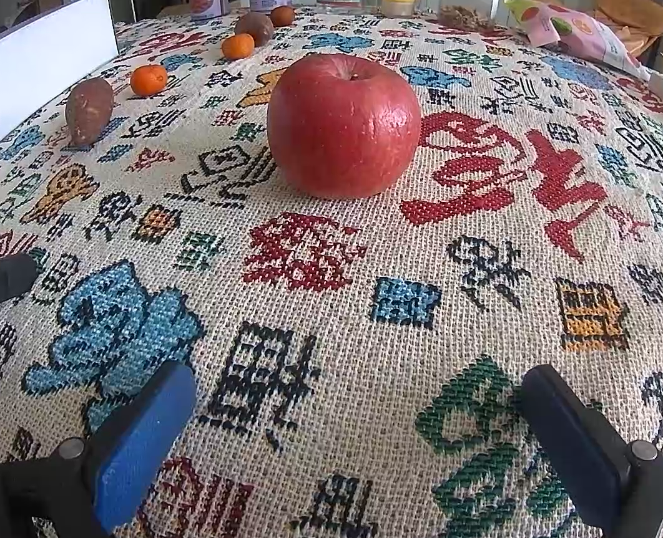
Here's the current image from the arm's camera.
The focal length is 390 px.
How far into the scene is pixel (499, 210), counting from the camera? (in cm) 16
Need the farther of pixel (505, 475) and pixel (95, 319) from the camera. pixel (95, 319)
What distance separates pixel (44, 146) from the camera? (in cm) 23
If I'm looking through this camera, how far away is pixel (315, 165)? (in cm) 14
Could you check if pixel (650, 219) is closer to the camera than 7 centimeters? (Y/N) N.
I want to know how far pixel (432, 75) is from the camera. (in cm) 27
